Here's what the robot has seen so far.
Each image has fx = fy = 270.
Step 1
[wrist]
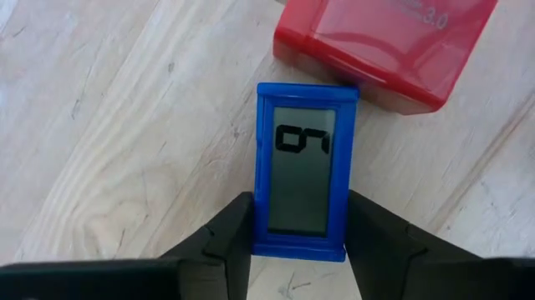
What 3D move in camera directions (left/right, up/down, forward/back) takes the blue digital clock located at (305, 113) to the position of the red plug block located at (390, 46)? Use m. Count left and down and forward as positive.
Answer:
[-0.024, -0.018, -0.012]
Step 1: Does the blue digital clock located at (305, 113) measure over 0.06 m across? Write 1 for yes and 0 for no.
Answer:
0
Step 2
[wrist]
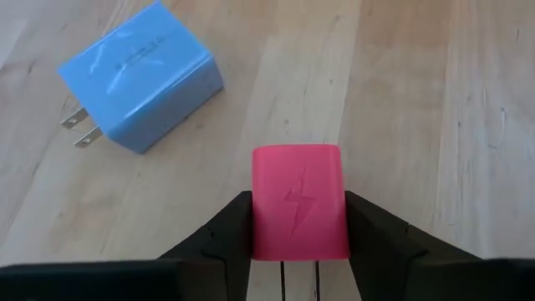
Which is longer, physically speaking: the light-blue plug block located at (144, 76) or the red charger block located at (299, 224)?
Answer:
light-blue plug block
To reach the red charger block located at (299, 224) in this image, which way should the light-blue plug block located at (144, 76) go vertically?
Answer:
down
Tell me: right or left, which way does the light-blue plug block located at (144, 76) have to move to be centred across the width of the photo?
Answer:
right
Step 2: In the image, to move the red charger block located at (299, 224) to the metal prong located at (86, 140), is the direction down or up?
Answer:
up
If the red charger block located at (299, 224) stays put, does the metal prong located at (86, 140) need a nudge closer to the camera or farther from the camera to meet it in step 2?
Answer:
closer
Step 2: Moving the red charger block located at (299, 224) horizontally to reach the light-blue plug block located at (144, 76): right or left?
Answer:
left
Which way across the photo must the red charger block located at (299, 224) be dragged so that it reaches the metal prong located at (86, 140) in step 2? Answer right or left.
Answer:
left
